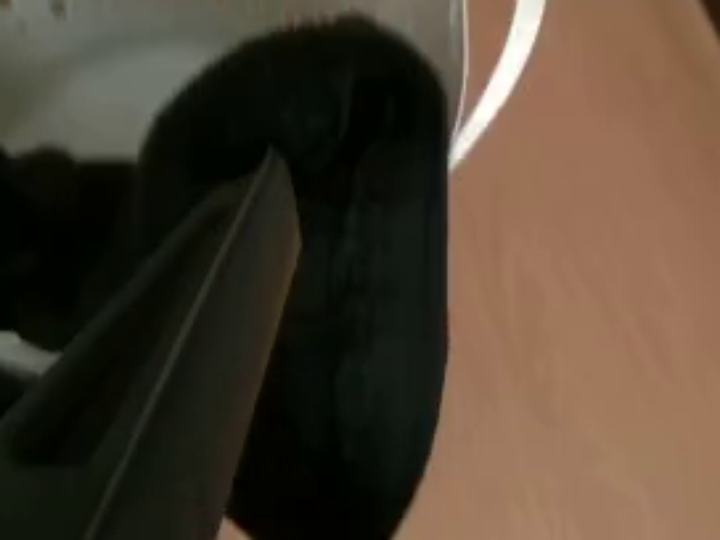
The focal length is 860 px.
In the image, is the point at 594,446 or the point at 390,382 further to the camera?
the point at 594,446

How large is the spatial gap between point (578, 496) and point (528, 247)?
209 mm

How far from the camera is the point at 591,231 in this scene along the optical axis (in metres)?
0.720

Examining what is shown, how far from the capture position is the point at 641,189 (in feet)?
2.380

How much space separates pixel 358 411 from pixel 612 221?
46.1 centimetres

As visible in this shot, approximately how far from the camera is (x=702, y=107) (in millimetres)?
750

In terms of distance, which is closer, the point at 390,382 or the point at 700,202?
the point at 390,382

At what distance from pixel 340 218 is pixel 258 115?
0.055 m

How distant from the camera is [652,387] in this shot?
26.85 inches

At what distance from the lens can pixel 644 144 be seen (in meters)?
0.739

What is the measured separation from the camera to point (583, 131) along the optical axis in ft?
2.449

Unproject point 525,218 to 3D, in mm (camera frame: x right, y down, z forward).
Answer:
(142, -44, 723)

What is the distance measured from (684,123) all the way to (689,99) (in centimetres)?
2.6

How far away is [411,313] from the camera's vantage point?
0.327 metres

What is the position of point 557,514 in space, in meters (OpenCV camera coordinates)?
(0.158, 0.196, 0.677)

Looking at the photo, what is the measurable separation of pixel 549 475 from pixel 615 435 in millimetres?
63

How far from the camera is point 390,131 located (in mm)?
344

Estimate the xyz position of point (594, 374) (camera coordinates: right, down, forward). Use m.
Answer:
(0.196, 0.088, 0.703)

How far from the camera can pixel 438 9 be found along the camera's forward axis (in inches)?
17.85

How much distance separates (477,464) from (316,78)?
425mm
